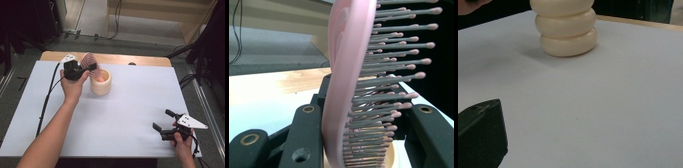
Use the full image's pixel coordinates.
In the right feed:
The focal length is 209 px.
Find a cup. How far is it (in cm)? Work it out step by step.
Location: (566, 25)
Endpoints: (536, 26), (594, 26)
Size in the image = 594 − 536 = 58 px
Physical size ≈ 9.3 cm
Depth = focal length × physical size ÷ size in the image = 209 × 9.3 ÷ 58 = 33.5 cm
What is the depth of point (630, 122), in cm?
21.0
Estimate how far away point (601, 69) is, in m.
0.31
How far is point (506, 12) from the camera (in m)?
0.74
